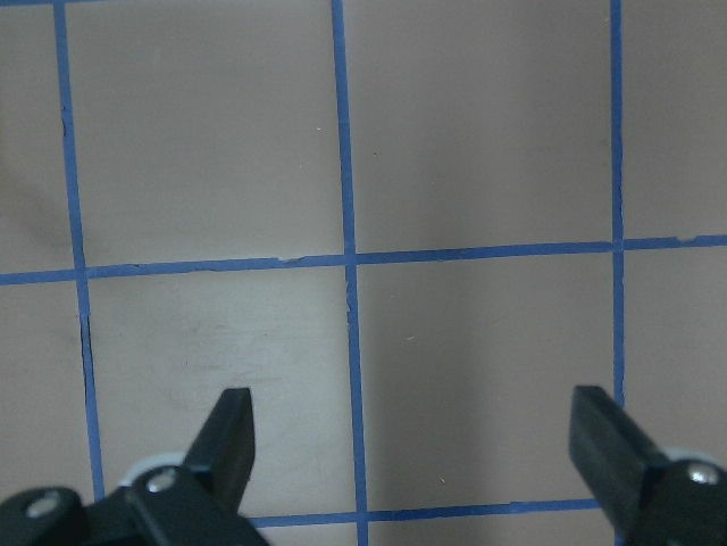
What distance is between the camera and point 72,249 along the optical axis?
1.542 feet

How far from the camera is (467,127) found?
46.6 centimetres

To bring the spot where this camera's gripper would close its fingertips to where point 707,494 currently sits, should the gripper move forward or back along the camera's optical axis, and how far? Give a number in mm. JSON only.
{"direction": "back", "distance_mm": 67}

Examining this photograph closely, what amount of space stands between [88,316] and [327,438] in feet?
0.79

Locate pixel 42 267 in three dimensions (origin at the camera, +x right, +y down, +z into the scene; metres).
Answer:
(-0.293, -0.003, 0.471)

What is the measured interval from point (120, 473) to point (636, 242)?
1.680 feet

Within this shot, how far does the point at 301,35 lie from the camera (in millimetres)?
459

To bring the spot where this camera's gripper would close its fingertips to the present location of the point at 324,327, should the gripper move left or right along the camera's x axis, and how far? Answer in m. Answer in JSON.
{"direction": "left", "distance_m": 0.055}

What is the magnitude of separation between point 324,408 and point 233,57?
0.32 metres

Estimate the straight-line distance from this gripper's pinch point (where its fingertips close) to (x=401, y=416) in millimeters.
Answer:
339

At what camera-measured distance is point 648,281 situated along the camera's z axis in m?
0.48

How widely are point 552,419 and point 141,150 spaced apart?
439mm

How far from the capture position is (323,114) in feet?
1.52

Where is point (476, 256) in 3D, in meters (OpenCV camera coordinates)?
(0.092, -0.013, 0.474)

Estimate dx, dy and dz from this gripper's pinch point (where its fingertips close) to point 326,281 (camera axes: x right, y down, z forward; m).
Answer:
(-0.053, -0.029, 0.315)

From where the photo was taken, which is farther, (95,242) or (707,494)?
(95,242)

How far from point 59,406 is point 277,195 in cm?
27.6

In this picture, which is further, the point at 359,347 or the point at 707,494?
the point at 359,347

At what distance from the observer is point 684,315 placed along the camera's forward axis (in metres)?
0.48

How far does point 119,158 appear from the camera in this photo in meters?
0.47

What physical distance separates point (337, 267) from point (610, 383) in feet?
0.88

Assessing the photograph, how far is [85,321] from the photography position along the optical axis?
0.47 m

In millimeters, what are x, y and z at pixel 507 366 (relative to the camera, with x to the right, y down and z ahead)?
(122, 87, 482)

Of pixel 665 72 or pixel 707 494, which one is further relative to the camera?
pixel 665 72

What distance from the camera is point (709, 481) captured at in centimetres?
9.5
